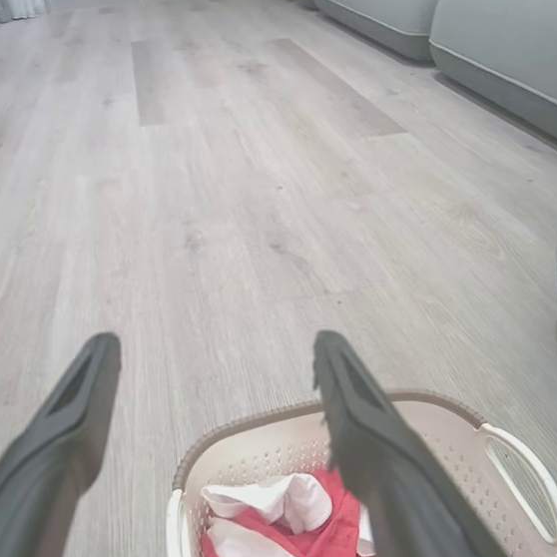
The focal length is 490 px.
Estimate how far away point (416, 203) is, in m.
1.077
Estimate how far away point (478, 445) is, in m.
0.449
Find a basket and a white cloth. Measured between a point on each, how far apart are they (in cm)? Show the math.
Basket: pixel (268, 445), depth ≈ 48.9 cm
White cloth: pixel (289, 498), depth ≈ 46.5 cm
Difference across the image ≈ 4.8 cm
Depth difference = 48.9 − 46.5 = 2.4 cm
Straight-line distance = √(difference across the image² + depth difference²) = √(4.8² + 2.4²) = 5.4 cm
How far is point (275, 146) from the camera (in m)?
1.383
